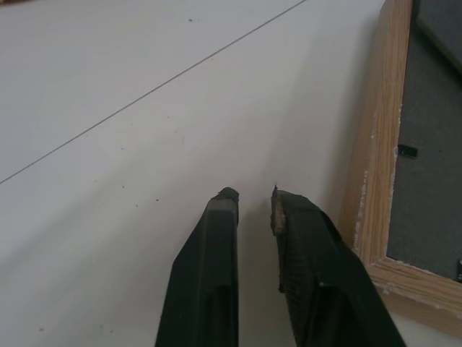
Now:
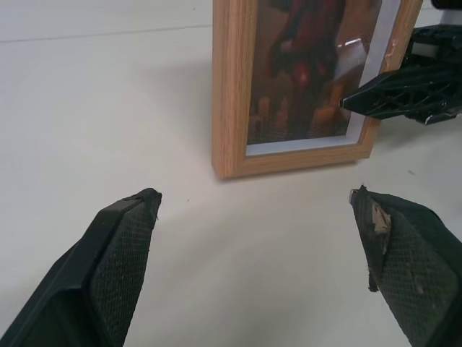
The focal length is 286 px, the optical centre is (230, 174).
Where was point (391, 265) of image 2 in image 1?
on the gripper
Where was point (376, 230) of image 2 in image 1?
on the gripper
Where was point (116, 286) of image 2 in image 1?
on the gripper
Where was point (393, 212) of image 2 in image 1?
on the gripper
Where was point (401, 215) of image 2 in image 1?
on the gripper
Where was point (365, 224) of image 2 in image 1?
on the gripper
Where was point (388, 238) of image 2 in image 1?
on the gripper
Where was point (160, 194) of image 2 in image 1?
on the gripper
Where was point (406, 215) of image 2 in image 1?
on the gripper
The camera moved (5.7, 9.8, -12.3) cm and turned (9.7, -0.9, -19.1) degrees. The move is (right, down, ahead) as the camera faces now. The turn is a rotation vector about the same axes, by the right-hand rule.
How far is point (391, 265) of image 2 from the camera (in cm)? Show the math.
Match in image 1: it moves with the camera, so can't triangulate
Depth ~ 7.5 cm
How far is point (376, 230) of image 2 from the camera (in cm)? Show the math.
Match in image 1: it moves with the camera, so can't triangulate
Depth ~ 8.3 cm
